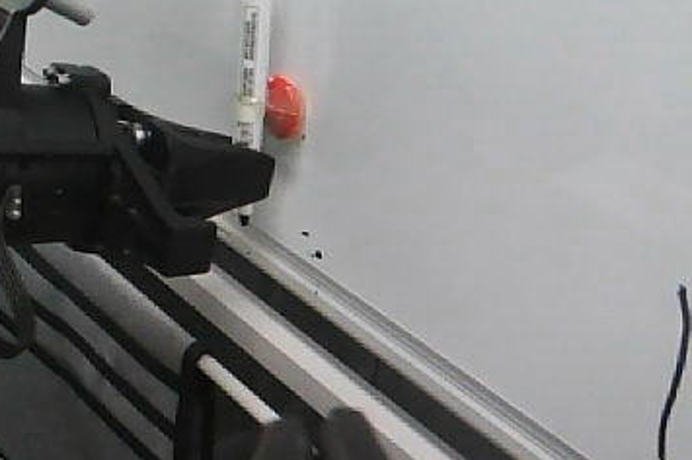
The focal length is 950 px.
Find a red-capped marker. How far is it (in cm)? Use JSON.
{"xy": [285, 98], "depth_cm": 42.4}
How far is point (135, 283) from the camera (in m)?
0.588
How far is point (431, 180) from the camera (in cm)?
37.8
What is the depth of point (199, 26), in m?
0.467
